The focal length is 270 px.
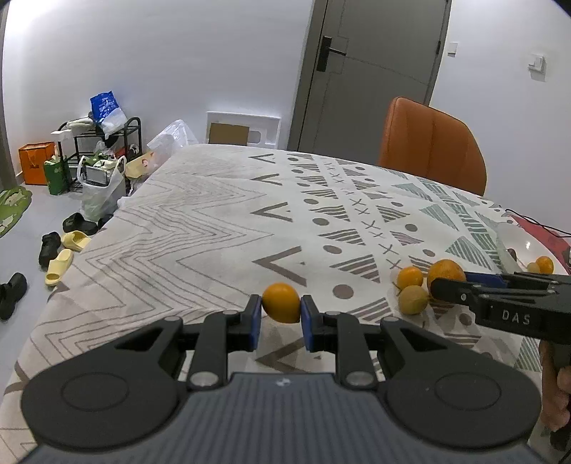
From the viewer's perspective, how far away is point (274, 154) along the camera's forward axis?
0.451 meters

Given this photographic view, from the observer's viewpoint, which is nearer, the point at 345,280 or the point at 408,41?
the point at 345,280

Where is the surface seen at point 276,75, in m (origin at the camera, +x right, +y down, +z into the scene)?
(-0.042, -0.984, 1.383)

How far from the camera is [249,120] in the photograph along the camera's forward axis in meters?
1.527

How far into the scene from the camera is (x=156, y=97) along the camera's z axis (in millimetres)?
1398

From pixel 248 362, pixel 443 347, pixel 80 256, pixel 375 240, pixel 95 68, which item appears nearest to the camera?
pixel 443 347

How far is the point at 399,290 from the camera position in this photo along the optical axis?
229 mm

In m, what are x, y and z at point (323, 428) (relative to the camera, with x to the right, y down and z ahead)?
(0.008, 0.038, 0.043)

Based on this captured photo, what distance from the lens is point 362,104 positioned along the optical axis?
4.879 ft

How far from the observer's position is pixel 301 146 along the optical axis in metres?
1.661

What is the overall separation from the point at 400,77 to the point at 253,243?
172.7 cm

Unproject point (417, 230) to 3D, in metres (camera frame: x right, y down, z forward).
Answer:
(0.173, -0.010, 0.312)

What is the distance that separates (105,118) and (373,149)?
69.97 inches

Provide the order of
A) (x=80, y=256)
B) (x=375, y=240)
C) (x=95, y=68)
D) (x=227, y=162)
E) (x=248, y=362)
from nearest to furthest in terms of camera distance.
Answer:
1. (x=248, y=362)
2. (x=80, y=256)
3. (x=375, y=240)
4. (x=227, y=162)
5. (x=95, y=68)

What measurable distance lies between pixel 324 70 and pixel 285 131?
473mm

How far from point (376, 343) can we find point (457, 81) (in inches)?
69.33

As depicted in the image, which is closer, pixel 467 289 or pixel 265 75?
pixel 467 289

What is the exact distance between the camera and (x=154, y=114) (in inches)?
57.70

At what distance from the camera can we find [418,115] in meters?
0.687

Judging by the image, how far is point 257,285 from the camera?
0.204 metres

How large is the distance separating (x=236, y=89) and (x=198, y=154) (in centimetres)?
129.1

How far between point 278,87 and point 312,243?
4.913 ft

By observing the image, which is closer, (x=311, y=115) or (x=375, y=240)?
(x=375, y=240)
